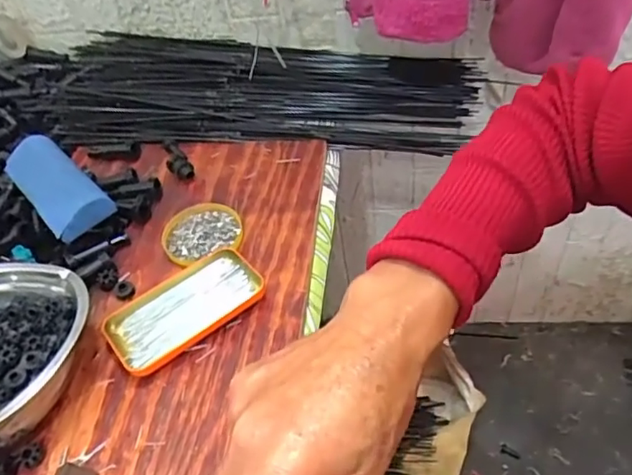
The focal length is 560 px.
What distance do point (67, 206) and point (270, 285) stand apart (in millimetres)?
226

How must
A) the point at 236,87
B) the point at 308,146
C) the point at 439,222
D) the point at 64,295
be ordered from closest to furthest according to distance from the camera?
the point at 439,222
the point at 64,295
the point at 308,146
the point at 236,87

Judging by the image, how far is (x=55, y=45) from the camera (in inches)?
36.65

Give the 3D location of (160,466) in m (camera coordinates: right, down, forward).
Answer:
(-0.123, 0.181, 0.459)

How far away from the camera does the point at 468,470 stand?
1.18m

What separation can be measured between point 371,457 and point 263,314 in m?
0.31

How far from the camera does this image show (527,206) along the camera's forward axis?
31.6 centimetres

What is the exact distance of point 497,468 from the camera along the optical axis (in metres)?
1.18

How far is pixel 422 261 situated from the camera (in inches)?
11.15

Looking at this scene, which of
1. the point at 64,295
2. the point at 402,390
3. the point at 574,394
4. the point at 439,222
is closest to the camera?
the point at 402,390

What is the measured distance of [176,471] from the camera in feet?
1.49

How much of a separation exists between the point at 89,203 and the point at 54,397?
191mm

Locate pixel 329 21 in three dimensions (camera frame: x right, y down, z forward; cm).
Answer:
(2.1, -32.9, 85.5)

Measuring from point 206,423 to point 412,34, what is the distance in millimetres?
462

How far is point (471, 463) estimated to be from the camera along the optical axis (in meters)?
1.19

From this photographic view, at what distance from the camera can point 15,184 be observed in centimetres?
66.2

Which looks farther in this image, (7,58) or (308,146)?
(7,58)

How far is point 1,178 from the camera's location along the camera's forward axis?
69.7 cm

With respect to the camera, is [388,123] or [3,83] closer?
[388,123]

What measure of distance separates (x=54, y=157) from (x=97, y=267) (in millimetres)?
154

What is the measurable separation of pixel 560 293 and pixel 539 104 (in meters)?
1.16

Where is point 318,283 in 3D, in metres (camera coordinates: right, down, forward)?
(0.004, 0.049, 0.604)

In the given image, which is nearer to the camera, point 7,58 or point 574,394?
point 7,58
